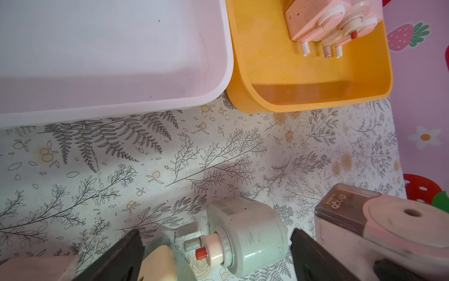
Is the claim 'the pink sharpener located at <400, 223> is not on the left side of the photo' correct?

Yes.

Of the gripper's left or right sides in the wrist camera view, which one has the pink sharpener located at <400, 223>?

Right.

